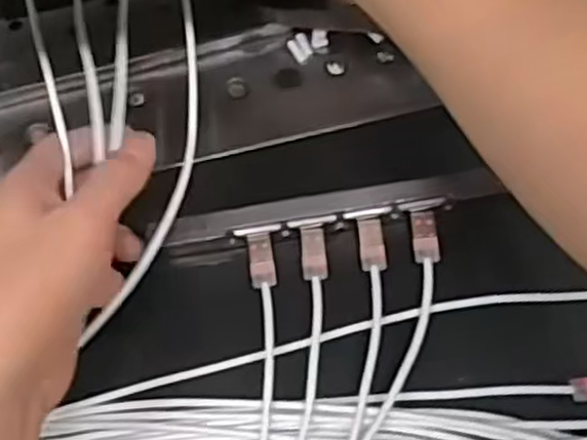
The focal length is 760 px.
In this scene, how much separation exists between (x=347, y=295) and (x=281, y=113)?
0.410 ft

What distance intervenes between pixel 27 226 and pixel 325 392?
15.7 centimetres

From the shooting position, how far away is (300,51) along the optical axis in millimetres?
447

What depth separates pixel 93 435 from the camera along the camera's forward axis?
1.177 ft

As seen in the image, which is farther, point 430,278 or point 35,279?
point 430,278

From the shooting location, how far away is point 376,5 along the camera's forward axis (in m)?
0.348

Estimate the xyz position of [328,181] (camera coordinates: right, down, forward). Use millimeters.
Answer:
(25, -28, 537)

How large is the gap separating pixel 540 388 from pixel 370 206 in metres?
0.118

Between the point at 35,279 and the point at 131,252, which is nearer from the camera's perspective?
the point at 35,279

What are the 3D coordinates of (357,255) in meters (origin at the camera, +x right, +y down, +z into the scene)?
(0.033, 0.018, 0.389)

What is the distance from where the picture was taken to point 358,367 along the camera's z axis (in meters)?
0.363

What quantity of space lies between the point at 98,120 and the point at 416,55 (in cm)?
16.0

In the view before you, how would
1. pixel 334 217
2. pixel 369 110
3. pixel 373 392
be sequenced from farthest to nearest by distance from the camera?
pixel 369 110 > pixel 334 217 > pixel 373 392

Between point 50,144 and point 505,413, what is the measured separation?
24.9cm

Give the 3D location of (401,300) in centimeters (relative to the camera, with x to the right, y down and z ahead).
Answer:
(5.3, 3.9, 37.8)

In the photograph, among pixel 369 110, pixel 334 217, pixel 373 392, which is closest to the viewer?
pixel 373 392

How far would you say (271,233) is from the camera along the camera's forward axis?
39.5cm

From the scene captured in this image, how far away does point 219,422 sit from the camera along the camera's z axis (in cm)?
35.9

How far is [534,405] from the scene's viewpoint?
14.21 inches

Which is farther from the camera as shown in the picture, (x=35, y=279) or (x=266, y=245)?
(x=266, y=245)

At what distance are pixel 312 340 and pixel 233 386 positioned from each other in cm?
4.4

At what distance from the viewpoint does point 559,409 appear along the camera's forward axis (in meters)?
0.359

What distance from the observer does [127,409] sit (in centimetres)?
36.5
